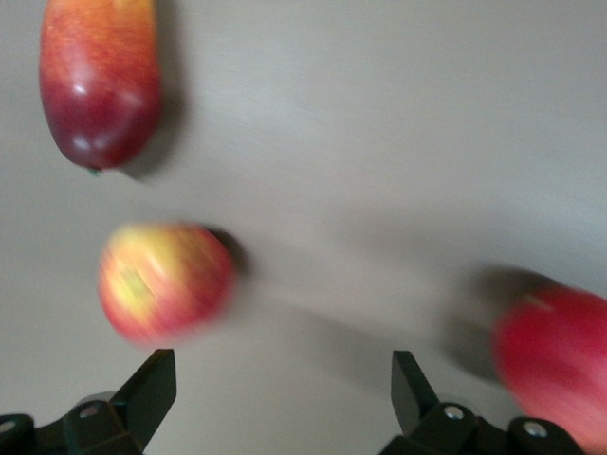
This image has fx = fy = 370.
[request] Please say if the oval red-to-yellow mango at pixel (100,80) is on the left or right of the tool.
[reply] left
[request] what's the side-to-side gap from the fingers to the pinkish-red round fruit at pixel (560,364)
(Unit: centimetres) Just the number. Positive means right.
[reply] +13.4
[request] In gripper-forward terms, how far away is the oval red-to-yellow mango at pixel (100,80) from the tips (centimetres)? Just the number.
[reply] 3.6
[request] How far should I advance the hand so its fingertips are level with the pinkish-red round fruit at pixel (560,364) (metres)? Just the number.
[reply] 0.014
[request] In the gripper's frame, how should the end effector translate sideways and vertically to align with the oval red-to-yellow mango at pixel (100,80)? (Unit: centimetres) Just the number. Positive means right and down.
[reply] (-9.6, -13.8)
